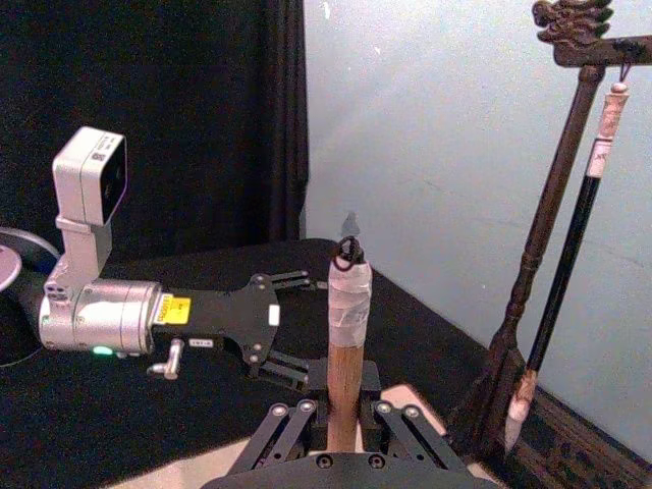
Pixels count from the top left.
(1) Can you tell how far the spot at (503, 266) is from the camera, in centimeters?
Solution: 48.9 cm
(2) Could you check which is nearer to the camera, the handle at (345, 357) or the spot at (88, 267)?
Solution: the handle at (345, 357)
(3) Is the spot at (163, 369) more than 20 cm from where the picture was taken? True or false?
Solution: true
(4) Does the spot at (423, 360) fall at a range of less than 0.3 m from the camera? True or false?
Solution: false
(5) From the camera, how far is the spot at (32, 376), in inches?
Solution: 17.1 in
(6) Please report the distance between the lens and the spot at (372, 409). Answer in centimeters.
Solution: 13.5 cm
